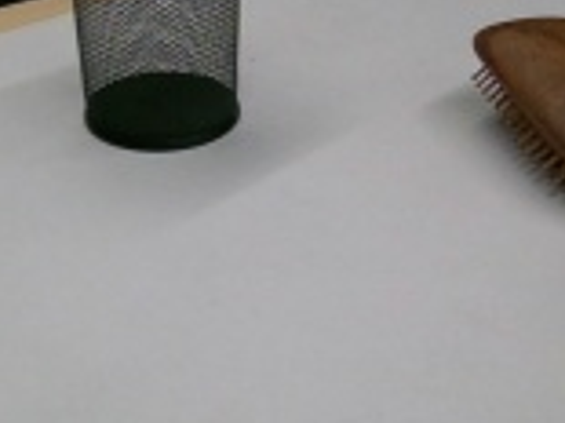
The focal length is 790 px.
point (143, 158) distance to camera (centimeters): 39.9
distance point (143, 158) to point (508, 198) (centimeters): 18.1
point (107, 114) camera depth (centimeters): 39.8
camera range to point (333, 67) (centimeters): 50.2
point (508, 198) depth (from camera) (centimeters): 37.9
